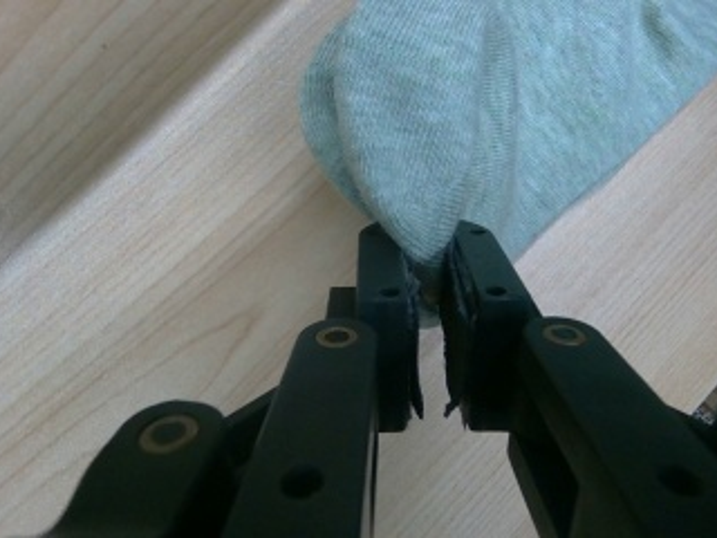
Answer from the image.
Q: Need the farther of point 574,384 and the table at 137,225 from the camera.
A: the table at 137,225
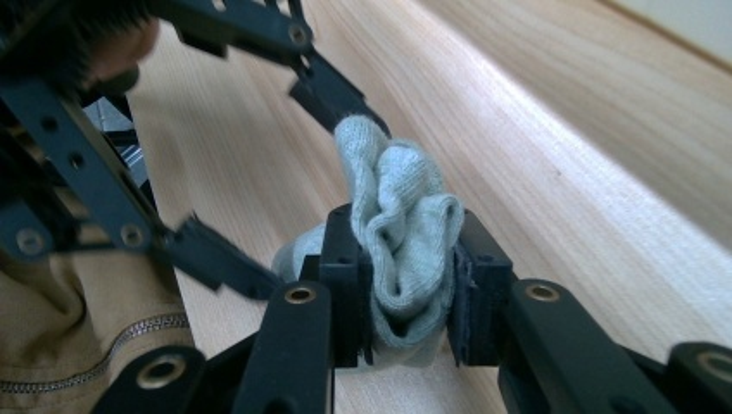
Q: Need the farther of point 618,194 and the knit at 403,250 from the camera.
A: point 618,194
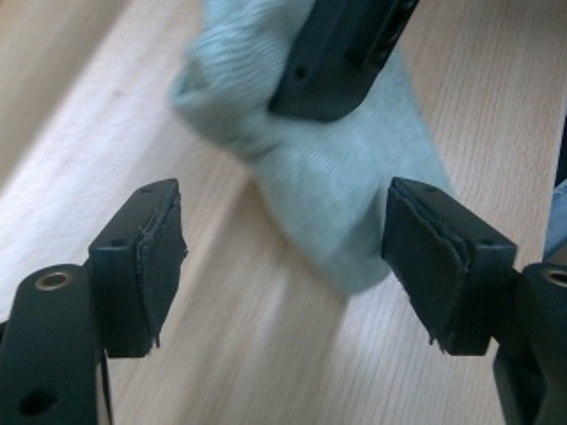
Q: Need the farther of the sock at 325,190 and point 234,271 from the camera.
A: point 234,271
